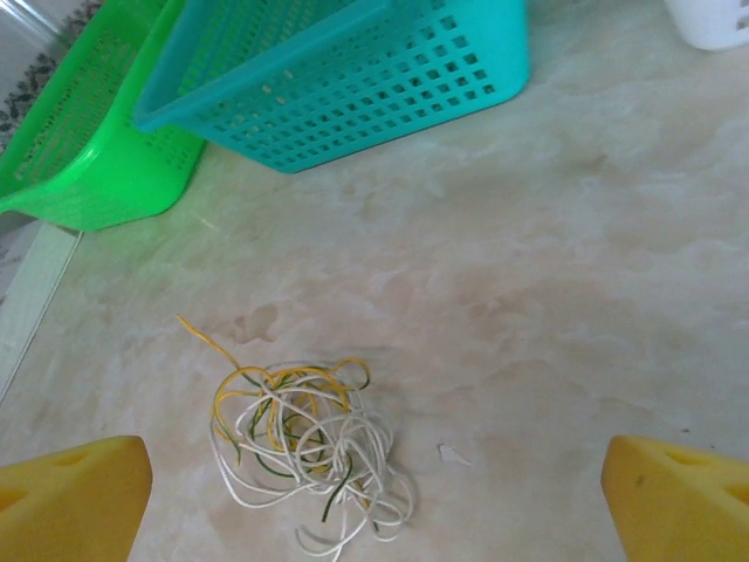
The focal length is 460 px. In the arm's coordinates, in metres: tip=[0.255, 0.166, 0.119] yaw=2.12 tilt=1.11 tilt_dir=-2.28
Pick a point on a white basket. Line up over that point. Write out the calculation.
White basket: at (710, 24)
Spot straight below the gripper: (532, 512)
Offset right in the image: about 0.119 m
Offset up in the image: about 0.178 m
Image right, in the arm's axes = (cos(yaw), sin(yaw)) = (cos(2.12), sin(2.12)) = (-0.522, 0.853)
Image up, in the arm's axes = (-sin(yaw), cos(yaw)) = (-0.853, -0.522)
Move = offset right * image right + offset up * image up = 0.119 * (-0.522, 0.853) + 0.178 * (-0.853, -0.522) = (-0.214, 0.009) m
Goal = tip + move = (0.255, 0.166) + (-0.214, 0.009) = (0.041, 0.175) m
Length of the move = sqrt((-0.214)^2 + 0.009^2) = 0.214 m
Lined up to begin with (within 0.02 m)? 0.214 >= 0.02, so no
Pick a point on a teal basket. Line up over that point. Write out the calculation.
Teal basket: at (297, 84)
Spot straight below the gripper: (532, 512)
Offset right in the image: about -0.064 m
Offset up in the image: about 0.207 m
Image right, in the arm's axes = (cos(yaw), sin(yaw)) = (cos(2.12), sin(2.12)) = (-0.522, 0.853)
Image up, in the arm's axes = (-sin(yaw), cos(yaw)) = (-0.853, -0.522)
Move = offset right * image right + offset up * image up = -0.064 * (-0.522, 0.853) + 0.207 * (-0.853, -0.522) = (-0.143, -0.163) m
Goal = tip + move = (0.255, 0.166) + (-0.143, -0.163) = (0.112, 0.003) m
Length of the move = sqrt((-0.143)^2 + (-0.163)^2) = 0.217 m
Lined up to begin with (within 0.02 m)? 0.217 >= 0.02, so no
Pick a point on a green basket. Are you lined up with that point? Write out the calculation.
Green basket: at (78, 169)
Spot straight below the gripper: (532, 512)
Offset right in the image: about -0.274 m
Offset up in the image: about 0.249 m
Image right, in the arm's axes = (cos(yaw), sin(yaw)) = (cos(2.12), sin(2.12)) = (-0.522, 0.853)
Image up, in the arm's axes = (-sin(yaw), cos(yaw)) = (-0.853, -0.522)
Move = offset right * image right + offset up * image up = -0.274 * (-0.522, 0.853) + 0.249 * (-0.853, -0.522) = (-0.069, -0.364) m
Goal = tip + move = (0.255, 0.166) + (-0.069, -0.364) = (0.186, -0.198) m
Length of the move = sqrt((-0.069)^2 + (-0.364)^2) = 0.370 m
Lined up (within 0.02 m)? 0.370 >= 0.02, so no
